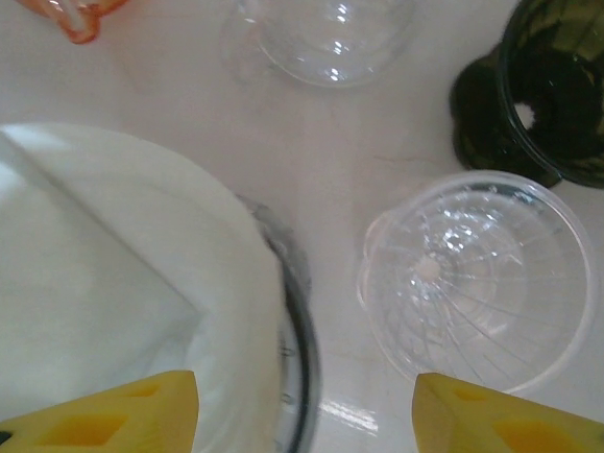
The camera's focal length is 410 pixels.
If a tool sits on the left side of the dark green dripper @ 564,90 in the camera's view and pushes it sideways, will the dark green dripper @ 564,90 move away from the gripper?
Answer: yes
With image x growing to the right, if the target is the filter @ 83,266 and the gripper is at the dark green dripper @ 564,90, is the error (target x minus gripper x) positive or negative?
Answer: negative
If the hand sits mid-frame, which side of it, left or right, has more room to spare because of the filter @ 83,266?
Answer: right
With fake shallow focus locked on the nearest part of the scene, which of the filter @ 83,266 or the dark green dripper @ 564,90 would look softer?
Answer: the dark green dripper
